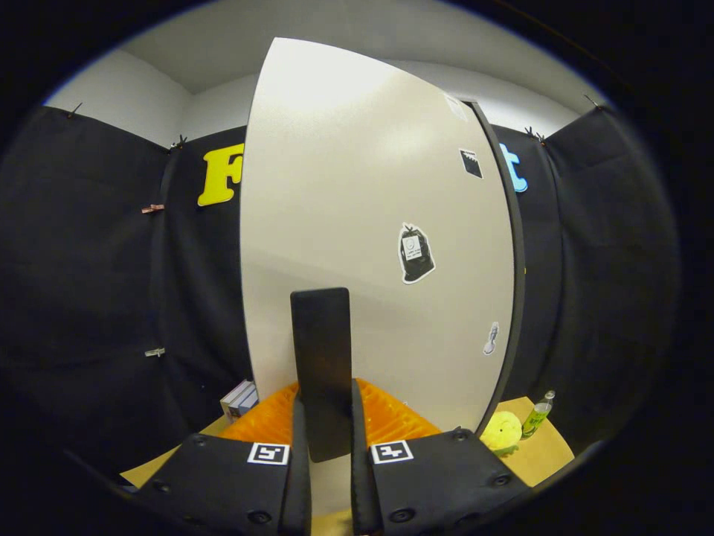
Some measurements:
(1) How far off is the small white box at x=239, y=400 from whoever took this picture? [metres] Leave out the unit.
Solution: 0.425
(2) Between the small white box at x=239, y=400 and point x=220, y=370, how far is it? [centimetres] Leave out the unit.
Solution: 39.5
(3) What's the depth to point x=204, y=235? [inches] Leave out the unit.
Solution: 30.4
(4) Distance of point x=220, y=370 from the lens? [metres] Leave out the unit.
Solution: 0.725
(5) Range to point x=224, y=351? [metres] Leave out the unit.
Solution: 0.731
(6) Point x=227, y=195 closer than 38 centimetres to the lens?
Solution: no
